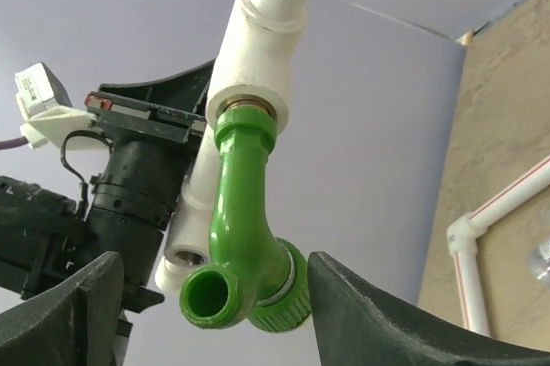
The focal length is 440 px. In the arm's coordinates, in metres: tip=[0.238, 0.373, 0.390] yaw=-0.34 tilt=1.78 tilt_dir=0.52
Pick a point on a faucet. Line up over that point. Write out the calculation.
Faucet: pixel (238, 241)
Where the gripper would land: (232, 266)
Gap right in the image ≈ 0.008 m
Gap up in the image ≈ 0.006 m
Image right, in the arm's axes = (cos(yaw), sin(yaw)) = (cos(-0.34), sin(-0.34)) = (0.943, -0.333)
Image up, in the arm's axes = (-sin(yaw), cos(yaw)) = (0.333, 0.943)
Move = gap right × image right + gap up × image up = 0.008 × (0.943, -0.333) + 0.006 × (0.333, 0.943) = (0.010, 0.003) m
Goal = tip + move = (0.238, 0.373) + (0.010, 0.003) = (0.248, 0.376) m
Length of the move = √(0.010² + 0.003²) = 0.010 m
Lined up already (within 0.02 m)? 0.010 < 0.02, so yes
